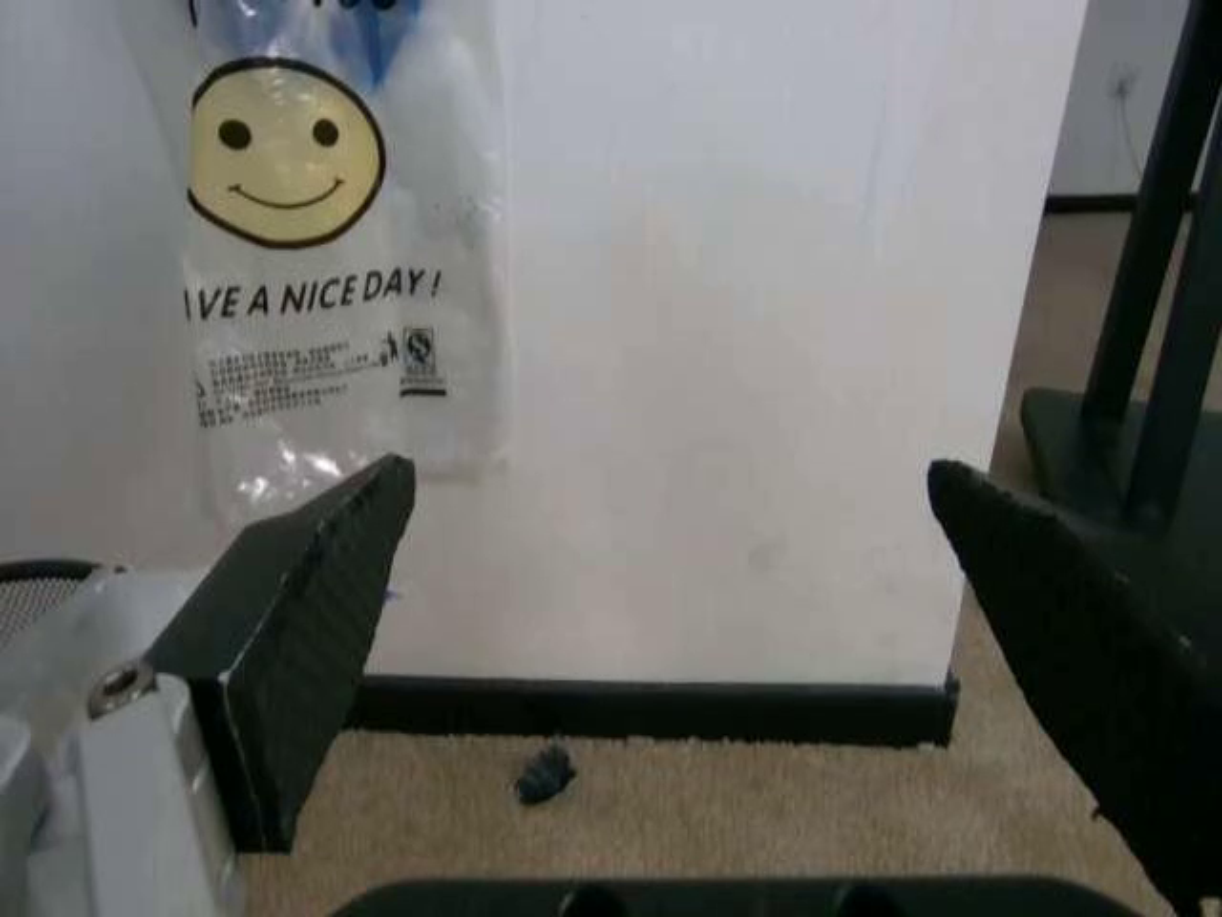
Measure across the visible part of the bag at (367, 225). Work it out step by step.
Physical size ≈ 21.0 cm
Edges: (182, 261), (503, 200)
Apparent size = √((503 − 182)² + (261 − 200)²) = 327 px
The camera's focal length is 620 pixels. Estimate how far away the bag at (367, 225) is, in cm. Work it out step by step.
Depth = focal length × physical size ÷ apparent size = 620 × 21.0 ÷ 327 = 39.8 cm
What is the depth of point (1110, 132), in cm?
203.3
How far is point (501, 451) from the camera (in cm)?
51.0
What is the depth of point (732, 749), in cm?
58.6
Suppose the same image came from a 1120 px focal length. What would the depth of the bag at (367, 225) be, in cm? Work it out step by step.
Depth = focal length × physical size ÷ apparent size = 1120 × 21.0 ÷ 327 = 71.9 cm
